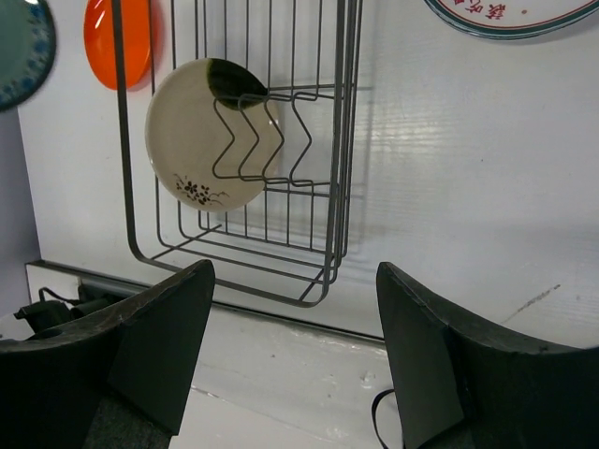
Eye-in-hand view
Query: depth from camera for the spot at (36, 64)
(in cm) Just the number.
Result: 62.6
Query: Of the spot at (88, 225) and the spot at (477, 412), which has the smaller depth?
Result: spot at (477, 412)
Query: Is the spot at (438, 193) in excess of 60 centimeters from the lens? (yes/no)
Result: No.
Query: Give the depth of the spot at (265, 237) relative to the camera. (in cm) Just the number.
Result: 45.3
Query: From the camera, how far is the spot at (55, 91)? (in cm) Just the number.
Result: 62.5
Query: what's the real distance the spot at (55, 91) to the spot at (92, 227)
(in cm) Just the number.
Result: 24.2
